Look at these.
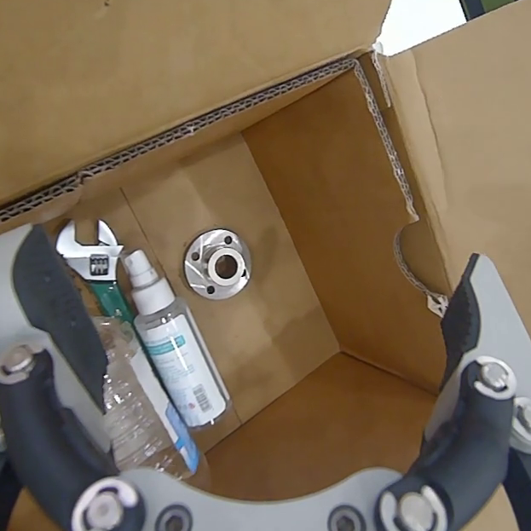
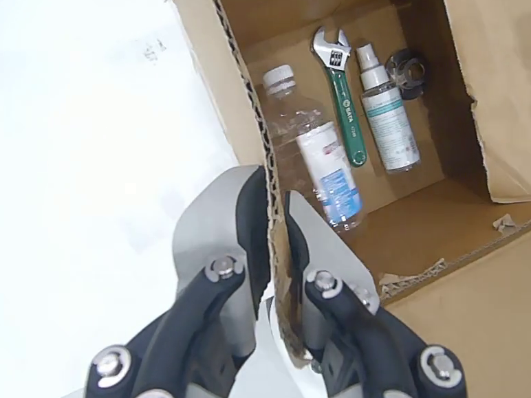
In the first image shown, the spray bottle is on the left.
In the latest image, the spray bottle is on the right.
